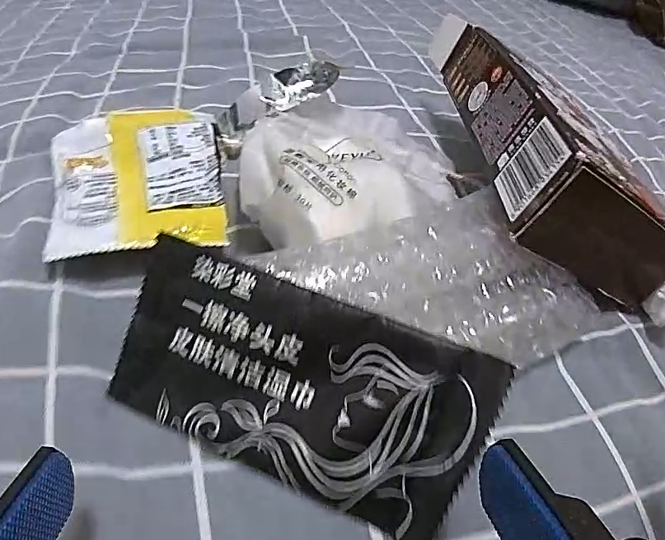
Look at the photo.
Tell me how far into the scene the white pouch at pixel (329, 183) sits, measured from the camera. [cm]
19.9cm.
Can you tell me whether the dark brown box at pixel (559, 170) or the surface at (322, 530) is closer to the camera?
The surface at (322, 530).
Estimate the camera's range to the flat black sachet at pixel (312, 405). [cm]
14.4cm.
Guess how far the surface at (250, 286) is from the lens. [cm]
15.2cm.
